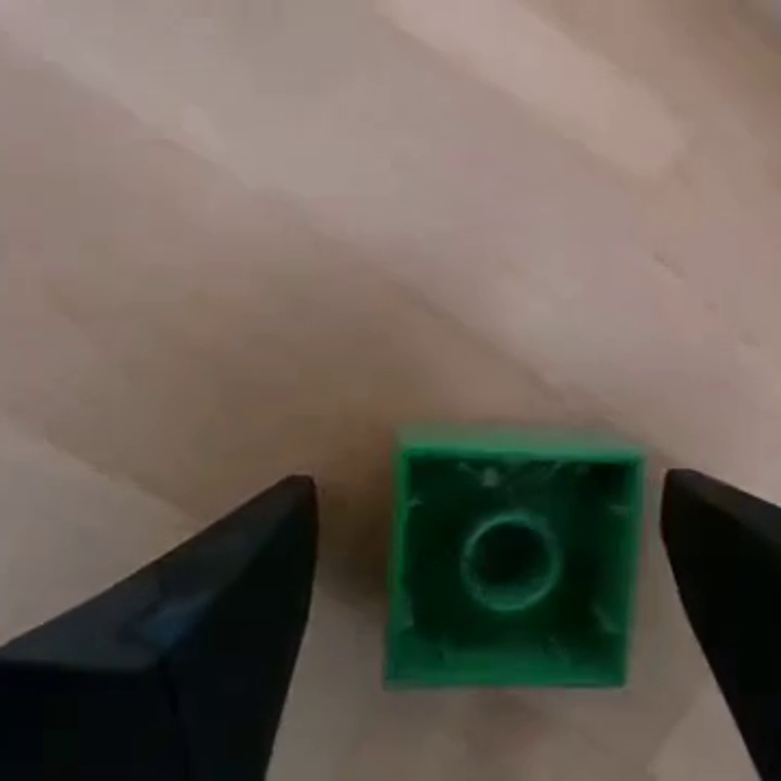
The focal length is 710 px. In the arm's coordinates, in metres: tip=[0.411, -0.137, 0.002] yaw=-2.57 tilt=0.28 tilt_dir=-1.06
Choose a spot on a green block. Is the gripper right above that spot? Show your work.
Green block: pixel (513, 562)
Where the gripper would land: (491, 510)
Gap right in the image ≈ 0.002 m
Gap up in the image ≈ -0.005 m
Image right, in the arm's axes = (cos(yaw), sin(yaw)) = (cos(-2.57), sin(-2.57)) = (-0.841, -0.541)
Image up, in the arm's axes = (-sin(yaw), cos(yaw)) = (0.541, -0.841)
Move = gap right × image right + gap up × image up = 0.002 × (-0.841, -0.541) + (-0.005) × (0.541, -0.841) = (-0.004, 0.003) m
Target = tip + move = (0.411, -0.137) + (-0.004, 0.003) = (0.407, -0.134) m
Distance to move = √((-0.004)² + 0.003²) = 0.005 m
Lined up (within 0.02 m)? 0.005 < 0.02, so yes
